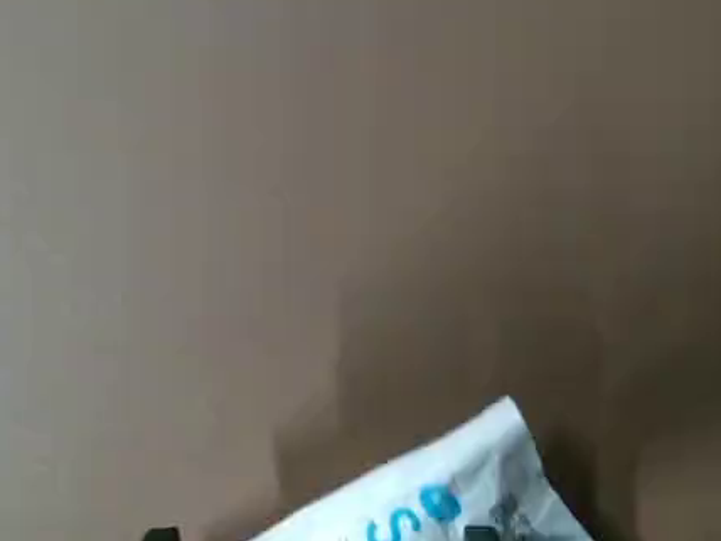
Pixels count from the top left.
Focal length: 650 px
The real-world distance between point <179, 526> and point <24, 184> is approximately 0.095 m.
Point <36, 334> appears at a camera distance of 0.160 m.
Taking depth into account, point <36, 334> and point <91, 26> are 0.074 m apart.
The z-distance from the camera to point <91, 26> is 0.147 m.
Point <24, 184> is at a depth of 0.154 m.
